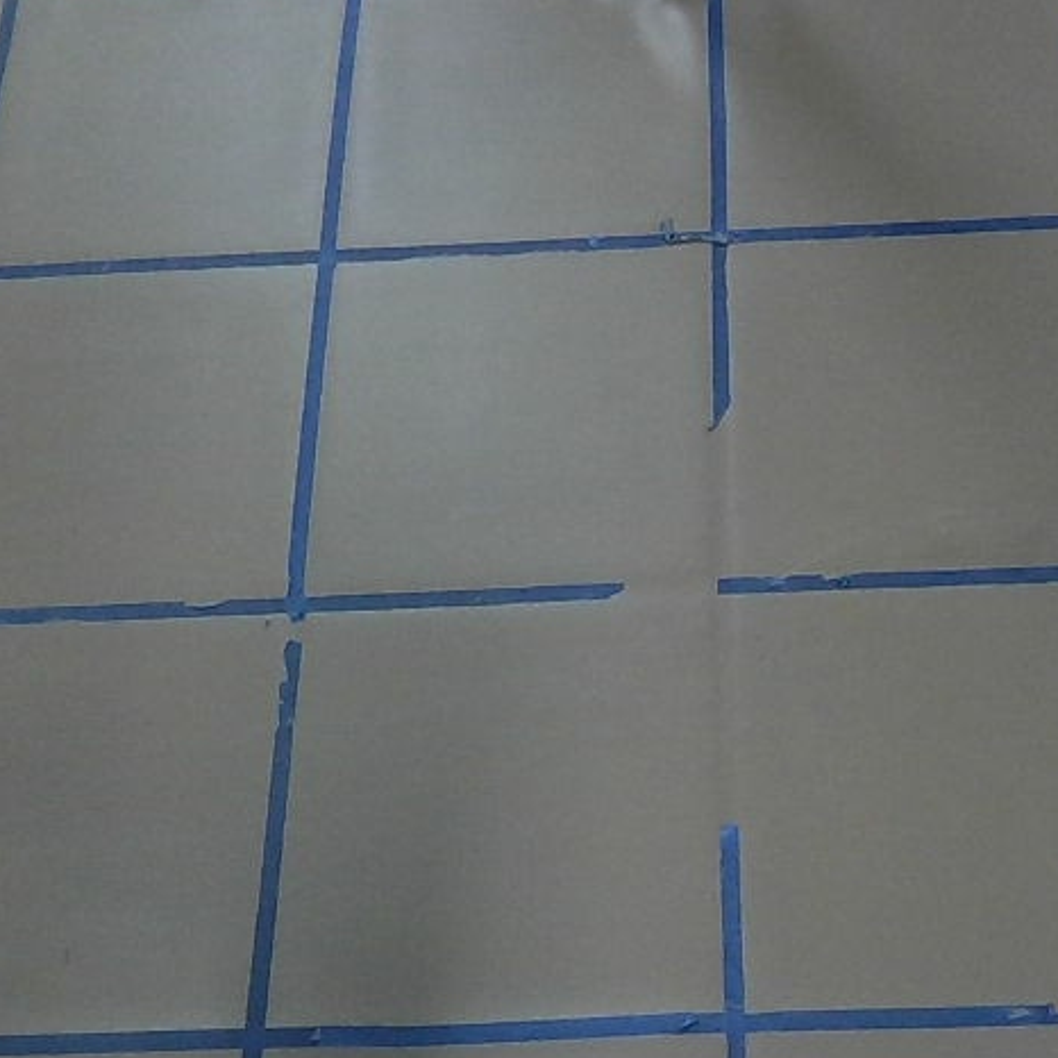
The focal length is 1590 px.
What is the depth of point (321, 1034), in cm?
79.6
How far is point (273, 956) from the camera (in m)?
0.809
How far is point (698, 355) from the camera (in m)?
0.948
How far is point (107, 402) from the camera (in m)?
0.957
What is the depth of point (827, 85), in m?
1.034
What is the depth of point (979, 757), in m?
0.835
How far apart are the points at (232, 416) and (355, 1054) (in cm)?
38.8
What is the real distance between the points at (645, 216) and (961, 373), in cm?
22.2
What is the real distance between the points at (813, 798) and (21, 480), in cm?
50.6
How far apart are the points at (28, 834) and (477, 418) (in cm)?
33.9
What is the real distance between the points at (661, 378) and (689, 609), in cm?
15.3
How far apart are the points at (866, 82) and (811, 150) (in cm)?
7.0
